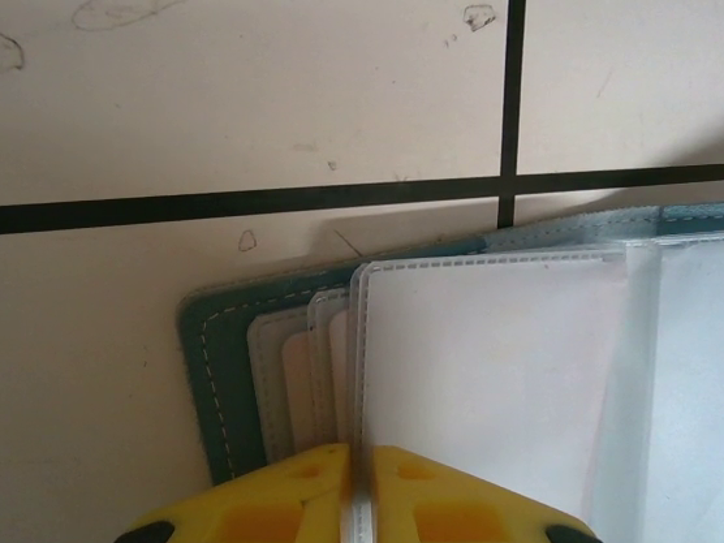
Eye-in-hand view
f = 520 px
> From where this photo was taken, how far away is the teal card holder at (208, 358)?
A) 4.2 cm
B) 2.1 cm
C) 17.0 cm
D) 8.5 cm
D)
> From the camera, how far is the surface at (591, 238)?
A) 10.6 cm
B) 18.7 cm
A)
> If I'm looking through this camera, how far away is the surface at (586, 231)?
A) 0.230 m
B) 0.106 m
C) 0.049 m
B)
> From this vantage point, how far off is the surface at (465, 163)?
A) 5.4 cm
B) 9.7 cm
B)
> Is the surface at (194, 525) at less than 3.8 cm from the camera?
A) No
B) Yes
A)
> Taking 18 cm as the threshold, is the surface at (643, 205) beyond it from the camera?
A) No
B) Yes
A)
